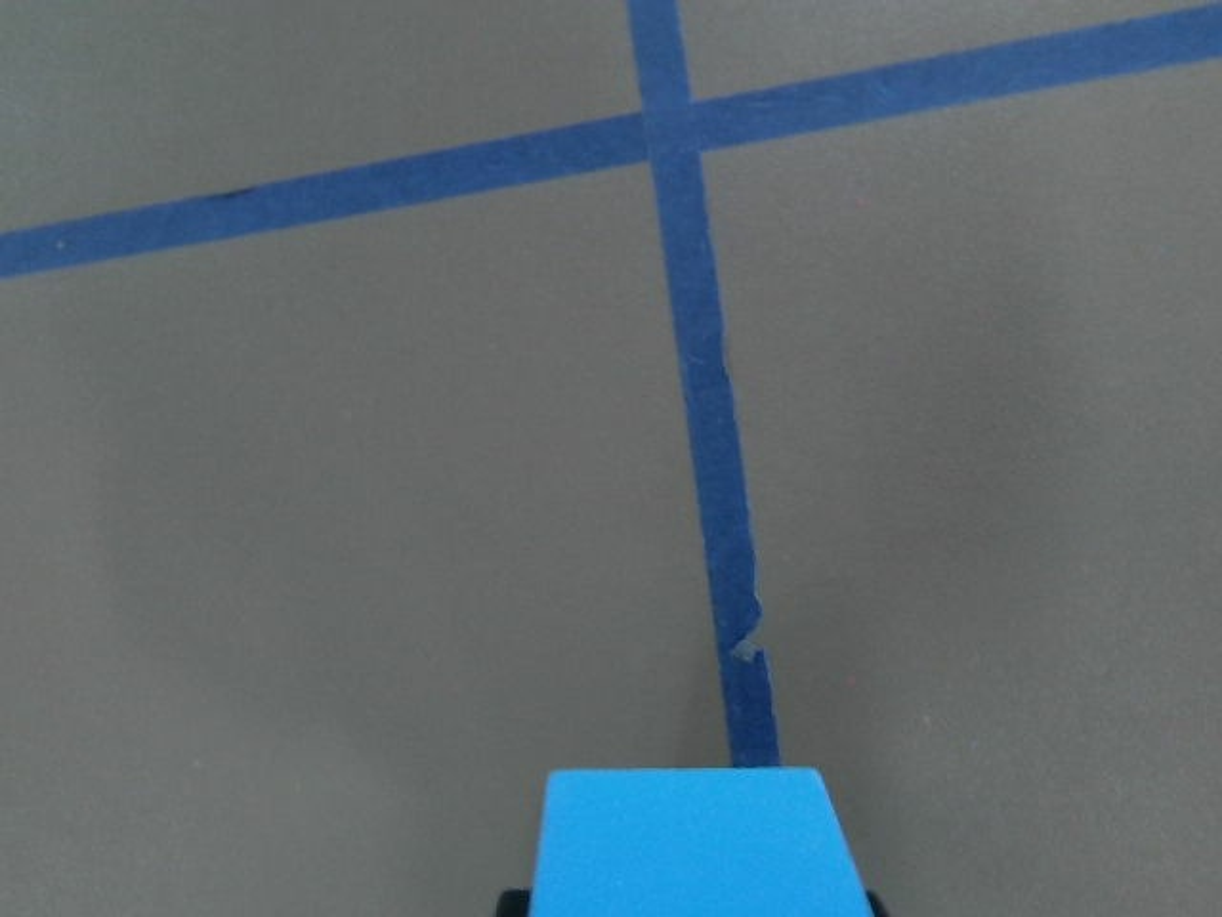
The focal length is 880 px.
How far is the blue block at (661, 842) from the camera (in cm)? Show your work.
Physical size ~ 4.6 cm
Endpoints: (541, 842), (844, 842)
Apparent size = 844 - 541 = 303 px
Depth = focal length * physical size / apparent size = 880 * 4.6 / 303 = 13.4 cm
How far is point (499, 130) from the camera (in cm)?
18.1
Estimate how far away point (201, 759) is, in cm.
19.5
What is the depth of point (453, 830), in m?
0.19
